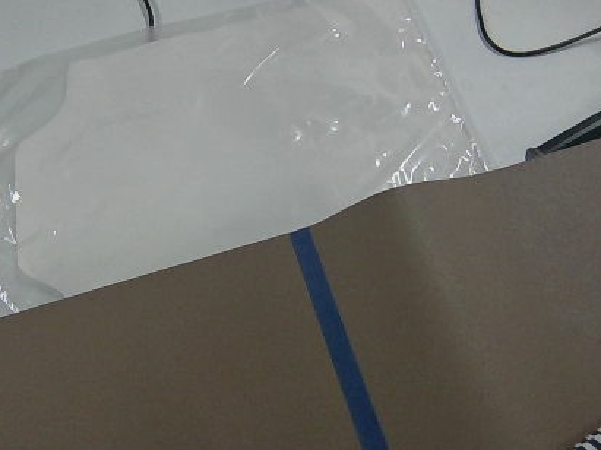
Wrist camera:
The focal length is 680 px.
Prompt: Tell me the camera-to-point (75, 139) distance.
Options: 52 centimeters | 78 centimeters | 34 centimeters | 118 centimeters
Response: 52 centimeters

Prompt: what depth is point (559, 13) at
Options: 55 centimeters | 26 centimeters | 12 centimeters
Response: 55 centimeters

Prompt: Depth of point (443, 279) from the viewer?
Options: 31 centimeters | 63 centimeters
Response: 31 centimeters

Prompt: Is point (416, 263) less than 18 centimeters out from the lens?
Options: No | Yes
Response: No

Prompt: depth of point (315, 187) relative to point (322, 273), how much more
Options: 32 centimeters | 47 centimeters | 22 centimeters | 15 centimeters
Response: 15 centimeters

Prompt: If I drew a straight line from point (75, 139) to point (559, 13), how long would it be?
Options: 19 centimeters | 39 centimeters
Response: 39 centimeters

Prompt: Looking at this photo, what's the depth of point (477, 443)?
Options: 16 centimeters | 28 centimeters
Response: 28 centimeters

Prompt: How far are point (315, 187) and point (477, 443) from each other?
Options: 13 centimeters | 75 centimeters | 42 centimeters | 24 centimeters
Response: 24 centimeters

